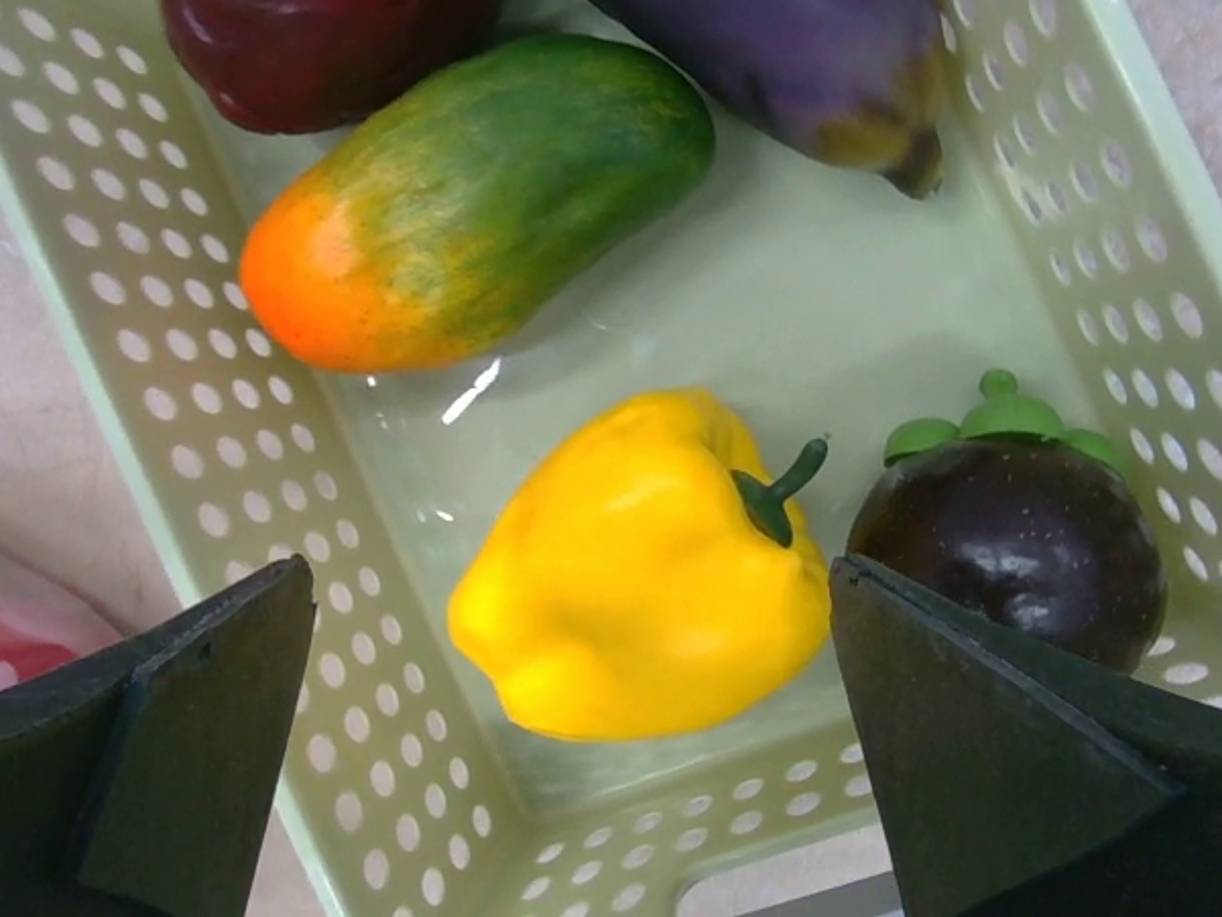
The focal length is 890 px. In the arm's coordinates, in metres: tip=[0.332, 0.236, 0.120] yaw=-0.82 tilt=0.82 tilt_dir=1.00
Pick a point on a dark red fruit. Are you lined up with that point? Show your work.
Dark red fruit: at (310, 23)
Going straight down, the gripper lands at: (612, 566)
Gap right in the picture ~ -0.068 m
Gap up in the picture ~ 0.117 m
Picture right, in the arm's axes = (cos(yaw), sin(yaw)) = (cos(-0.82), sin(-0.82)) = (0.682, -0.731)
Picture up, in the arm's axes = (-sin(yaw), cos(yaw)) = (0.731, 0.682)
Move = gap right * picture right + gap up * picture up = -0.068 * (0.682, -0.731) + 0.117 * (0.731, 0.682) = (0.039, 0.130) m
New position = tip + move = (0.332, 0.236) + (0.039, 0.130) = (0.371, 0.366) m
Distance to move = sqrt(0.039**2 + 0.130**2) = 0.136 m
Lined up (within 0.02 m)? 0.136 >= 0.02, so no
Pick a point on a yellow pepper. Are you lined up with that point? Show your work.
Yellow pepper: at (639, 596)
Going straight down, the gripper lands at: (612, 566)
Gap right in the picture ~ 0.005 m
Gap up in the picture ~ -0.006 m
Picture right, in the arm's axes = (cos(yaw), sin(yaw)) = (cos(-0.82), sin(-0.82)) = (0.682, -0.731)
Picture up, in the arm's axes = (-sin(yaw), cos(yaw)) = (0.731, 0.682)
Move = gap right * picture right + gap up * picture up = 0.005 * (0.682, -0.731) + (-0.006) * (0.731, 0.682) = (-0.001, -0.008) m
New position = tip + move = (0.332, 0.236) + (-0.001, -0.008) = (0.331, 0.228) m
Distance to move = sqrt((-0.001)**2 + (-0.008)**2) = 0.008 m
Lined up (within 0.02 m)? 0.008 < 0.02, so yes
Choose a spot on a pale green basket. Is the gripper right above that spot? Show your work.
Pale green basket: at (832, 297)
Going straight down, the gripper lands at: (612, 566)
Gap right in the picture ~ 0.043 m
Gap up in the picture ~ 0.061 m
Picture right, in the arm's axes = (cos(yaw), sin(yaw)) = (cos(-0.82), sin(-0.82)) = (0.682, -0.731)
Picture up, in the arm's axes = (-sin(yaw), cos(yaw)) = (0.731, 0.682)
Move = gap right * picture right + gap up * picture up = 0.043 * (0.682, -0.731) + 0.061 * (0.731, 0.682) = (0.074, 0.010) m
New position = tip + move = (0.332, 0.236) + (0.074, 0.010) = (0.406, 0.246) m
Distance to move = sqrt(0.074**2 + 0.010**2) = 0.075 m
Lined up (within 0.02 m)? 0.075 >= 0.02, so no
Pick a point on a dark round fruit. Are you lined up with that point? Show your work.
Dark round fruit: at (999, 519)
Going straight down, the gripper lands at: (612, 566)
Gap right in the picture ~ 0.075 m
Gap up in the picture ~ 0.010 m
Picture right, in the arm's axes = (cos(yaw), sin(yaw)) = (cos(-0.82), sin(-0.82)) = (0.682, -0.731)
Picture up, in the arm's axes = (-sin(yaw), cos(yaw)) = (0.731, 0.682)
Move = gap right * picture right + gap up * picture up = 0.075 * (0.682, -0.731) + 0.010 * (0.731, 0.682) = (0.058, -0.048) m
New position = tip + move = (0.332, 0.236) + (0.058, -0.048) = (0.390, 0.188) m
Distance to move = sqrt(0.058**2 + (-0.048)**2) = 0.075 m
Lined up (within 0.02 m)? 0.075 >= 0.02, so no
